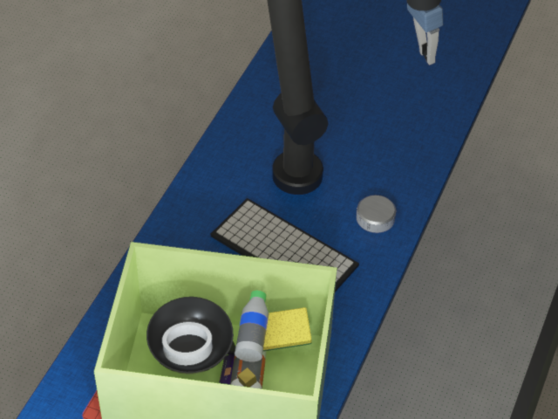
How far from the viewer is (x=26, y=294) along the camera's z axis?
11.820ft

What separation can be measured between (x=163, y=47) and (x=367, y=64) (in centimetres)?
137.1

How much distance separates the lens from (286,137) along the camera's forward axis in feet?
8.917

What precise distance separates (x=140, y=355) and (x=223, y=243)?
0.330 meters

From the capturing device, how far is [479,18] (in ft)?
10.526

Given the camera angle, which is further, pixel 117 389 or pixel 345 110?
pixel 345 110

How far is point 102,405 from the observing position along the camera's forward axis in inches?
91.05

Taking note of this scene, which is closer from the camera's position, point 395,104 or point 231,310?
point 231,310

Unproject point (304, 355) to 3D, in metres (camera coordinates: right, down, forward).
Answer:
(0.052, 0.293, 2.520)

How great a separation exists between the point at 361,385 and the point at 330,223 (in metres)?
0.817

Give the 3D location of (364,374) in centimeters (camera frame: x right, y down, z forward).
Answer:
(23.4, 45.2, 344.9)

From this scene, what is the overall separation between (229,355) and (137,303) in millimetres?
223

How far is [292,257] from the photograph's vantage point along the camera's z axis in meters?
2.665

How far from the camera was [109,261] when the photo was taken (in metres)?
3.688

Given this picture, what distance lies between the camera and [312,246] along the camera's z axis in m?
2.690

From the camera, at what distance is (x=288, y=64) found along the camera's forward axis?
251.9cm

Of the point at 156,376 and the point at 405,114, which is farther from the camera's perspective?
the point at 405,114
